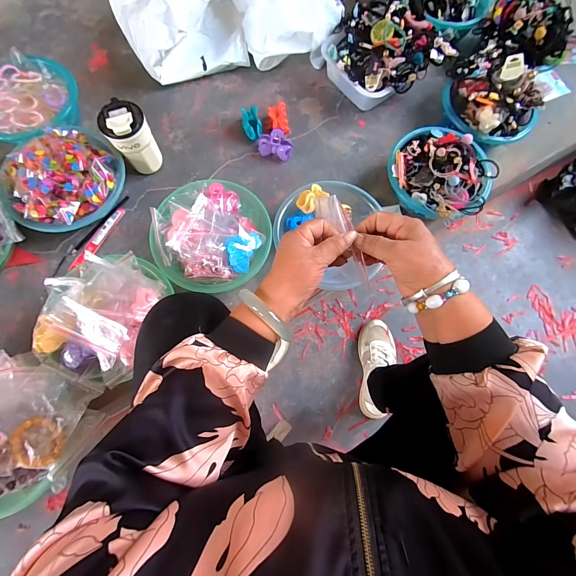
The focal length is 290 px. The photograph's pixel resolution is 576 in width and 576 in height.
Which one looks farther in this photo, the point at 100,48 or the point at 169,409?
the point at 100,48

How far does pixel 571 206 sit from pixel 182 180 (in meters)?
1.166

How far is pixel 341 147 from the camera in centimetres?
74.5

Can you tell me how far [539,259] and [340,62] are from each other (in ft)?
2.735

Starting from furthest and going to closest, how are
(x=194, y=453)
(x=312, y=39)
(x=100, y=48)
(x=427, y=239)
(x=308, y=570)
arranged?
(x=100, y=48) > (x=312, y=39) > (x=427, y=239) > (x=194, y=453) > (x=308, y=570)

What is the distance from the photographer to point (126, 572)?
16.9cm

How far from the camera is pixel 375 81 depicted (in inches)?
27.46

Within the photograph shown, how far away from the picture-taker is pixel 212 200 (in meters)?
0.587

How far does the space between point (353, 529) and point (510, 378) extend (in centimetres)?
17.8

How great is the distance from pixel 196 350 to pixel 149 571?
147 millimetres

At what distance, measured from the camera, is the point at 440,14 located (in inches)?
30.57

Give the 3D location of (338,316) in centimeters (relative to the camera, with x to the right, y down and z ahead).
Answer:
(14.1, 8.1, 82.5)

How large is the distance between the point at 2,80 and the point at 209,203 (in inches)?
22.51

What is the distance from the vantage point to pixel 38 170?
55.9cm

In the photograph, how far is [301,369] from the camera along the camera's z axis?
31.10 inches

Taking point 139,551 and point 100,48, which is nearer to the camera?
point 139,551

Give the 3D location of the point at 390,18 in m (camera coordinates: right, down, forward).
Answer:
(0.235, -0.615, 0.669)

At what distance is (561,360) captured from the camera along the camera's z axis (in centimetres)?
82.7

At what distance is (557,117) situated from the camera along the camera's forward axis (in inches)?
32.45

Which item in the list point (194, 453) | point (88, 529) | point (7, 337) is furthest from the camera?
point (7, 337)

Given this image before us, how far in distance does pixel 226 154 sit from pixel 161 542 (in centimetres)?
71.8

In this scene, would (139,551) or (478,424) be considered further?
(478,424)

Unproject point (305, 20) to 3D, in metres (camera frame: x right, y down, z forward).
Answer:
(0.044, -0.657, 0.720)
